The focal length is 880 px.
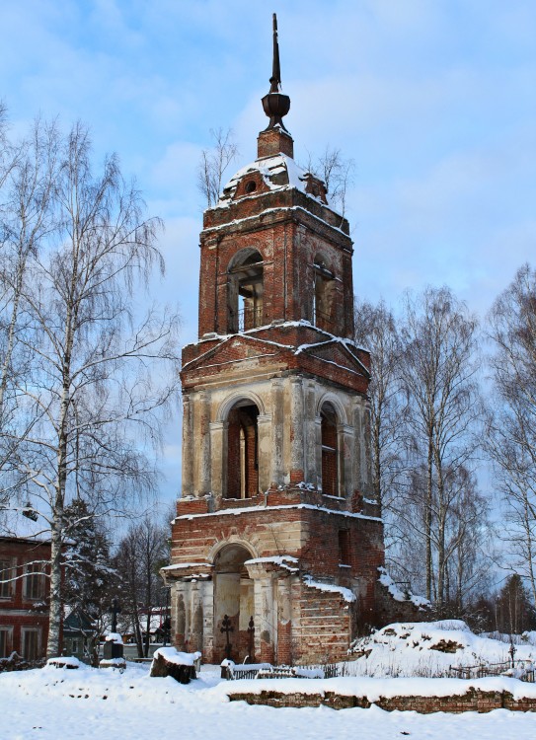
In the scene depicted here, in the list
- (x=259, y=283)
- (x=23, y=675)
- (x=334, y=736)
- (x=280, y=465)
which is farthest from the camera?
(x=259, y=283)

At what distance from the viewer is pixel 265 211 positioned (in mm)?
23656

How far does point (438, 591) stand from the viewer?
81.3 feet

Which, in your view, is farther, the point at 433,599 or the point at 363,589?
the point at 433,599

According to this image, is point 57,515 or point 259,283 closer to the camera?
point 57,515

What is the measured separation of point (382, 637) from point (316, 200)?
11816 mm

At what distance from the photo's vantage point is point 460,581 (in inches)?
1217

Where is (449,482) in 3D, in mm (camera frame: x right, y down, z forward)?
(5727, 3564, 27797)

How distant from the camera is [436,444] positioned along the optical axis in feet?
88.8

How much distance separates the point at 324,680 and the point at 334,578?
316 inches

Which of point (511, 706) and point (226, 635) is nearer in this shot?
point (511, 706)

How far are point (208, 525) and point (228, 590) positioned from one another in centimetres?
179

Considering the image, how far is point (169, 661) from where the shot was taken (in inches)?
606

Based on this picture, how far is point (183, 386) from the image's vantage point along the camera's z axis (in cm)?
2356

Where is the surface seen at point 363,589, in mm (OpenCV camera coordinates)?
(2430, 5575, 22375)

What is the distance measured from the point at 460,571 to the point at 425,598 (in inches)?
307

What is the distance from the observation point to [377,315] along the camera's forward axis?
1177 inches

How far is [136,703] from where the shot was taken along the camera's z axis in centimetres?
1409

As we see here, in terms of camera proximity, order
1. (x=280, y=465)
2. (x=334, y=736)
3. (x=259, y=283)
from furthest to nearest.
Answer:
1. (x=259, y=283)
2. (x=280, y=465)
3. (x=334, y=736)

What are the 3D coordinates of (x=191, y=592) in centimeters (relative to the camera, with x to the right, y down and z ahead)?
(-186, 545, 2158)

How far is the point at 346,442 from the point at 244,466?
314cm

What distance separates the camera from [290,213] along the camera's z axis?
23.2 metres

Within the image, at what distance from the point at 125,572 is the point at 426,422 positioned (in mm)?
23797
